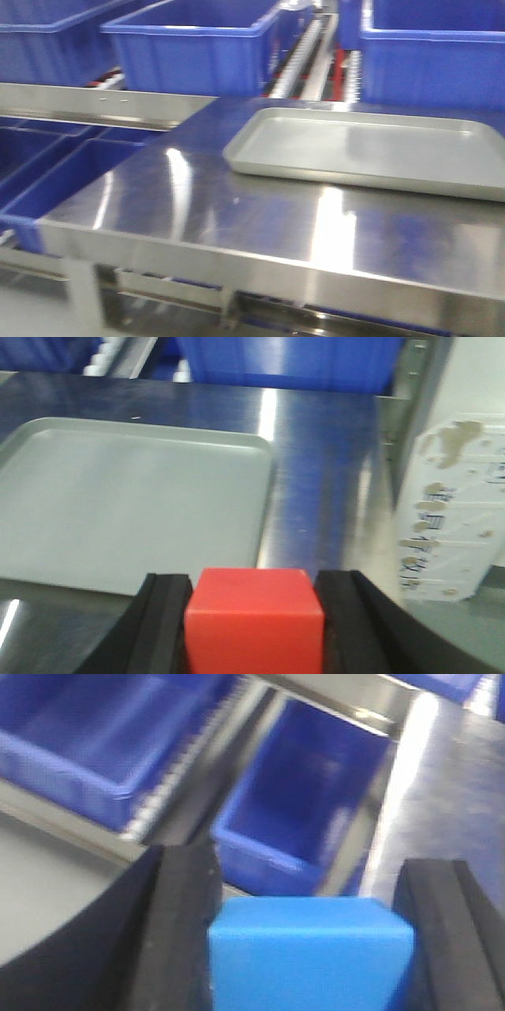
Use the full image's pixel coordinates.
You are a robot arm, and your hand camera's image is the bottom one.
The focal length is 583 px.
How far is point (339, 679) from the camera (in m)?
0.777
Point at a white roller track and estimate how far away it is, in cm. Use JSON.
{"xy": [169, 780], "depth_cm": 113.7}
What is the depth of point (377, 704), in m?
0.789
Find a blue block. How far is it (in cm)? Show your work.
Location: (308, 985)
Endpoints: (213, 987), (405, 987)
Span in pixels = 405 - 213 = 192 px
Real span ≈ 3.1 cm
Distance = focal length · real span / span in pixels = 583 · 3.1 / 192 = 9.4 cm
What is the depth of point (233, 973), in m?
0.093
